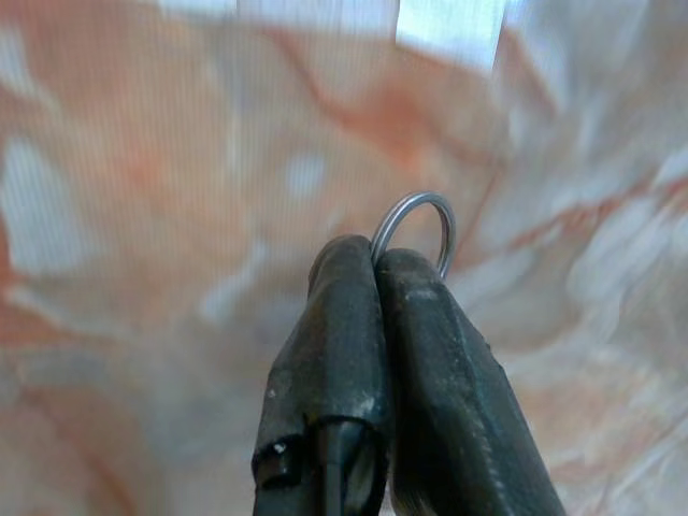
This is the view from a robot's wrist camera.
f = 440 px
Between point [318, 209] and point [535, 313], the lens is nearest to point [318, 209].
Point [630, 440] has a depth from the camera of 34 cm.
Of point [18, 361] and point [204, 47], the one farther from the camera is point [18, 361].
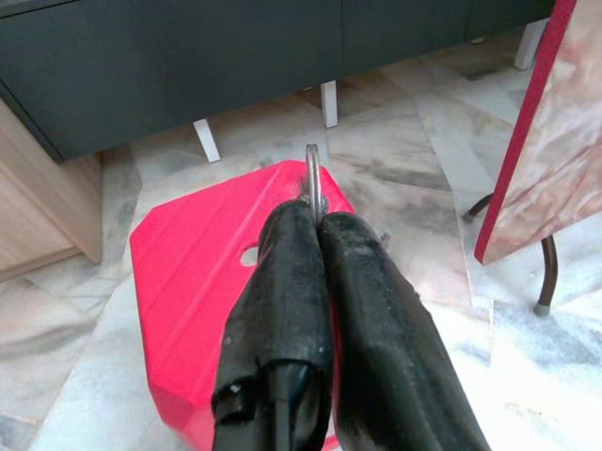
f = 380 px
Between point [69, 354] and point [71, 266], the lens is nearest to point [69, 354].
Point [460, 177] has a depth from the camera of 106 cm.
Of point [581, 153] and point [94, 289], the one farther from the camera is point [94, 289].
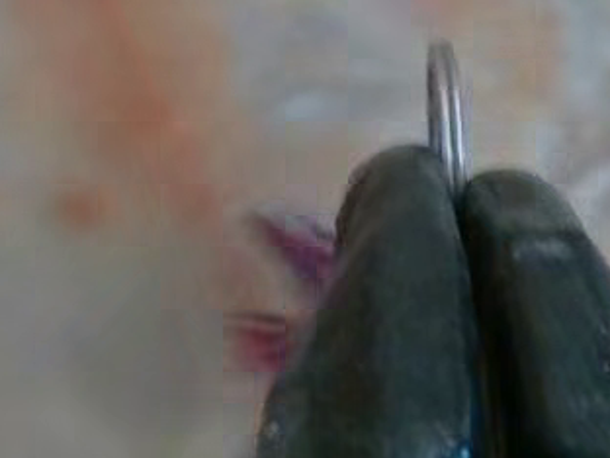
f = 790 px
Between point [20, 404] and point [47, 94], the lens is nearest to point [47, 94].
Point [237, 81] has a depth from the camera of 17 cm.
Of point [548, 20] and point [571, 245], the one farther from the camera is point [548, 20].
